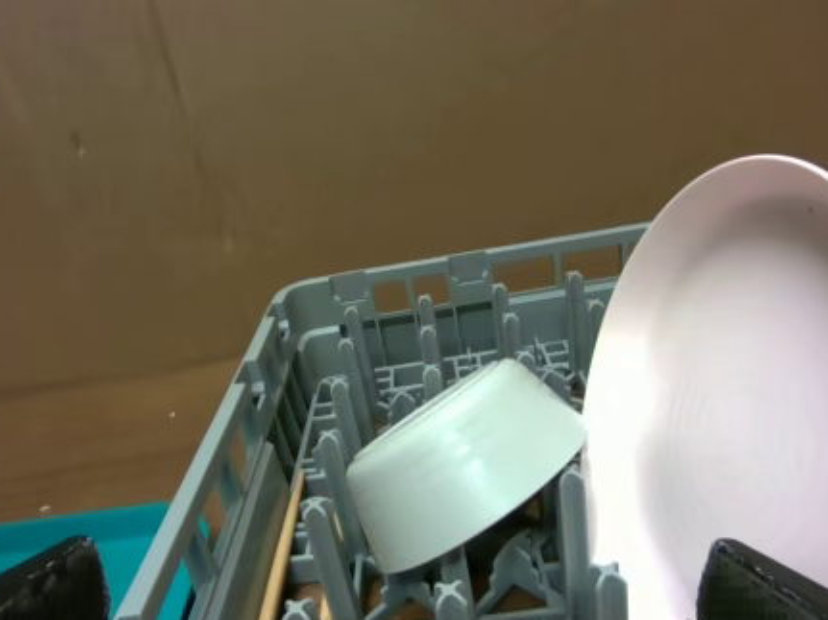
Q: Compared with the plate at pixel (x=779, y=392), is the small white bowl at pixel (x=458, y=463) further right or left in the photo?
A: Left
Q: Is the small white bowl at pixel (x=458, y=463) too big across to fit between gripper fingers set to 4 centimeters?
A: Yes
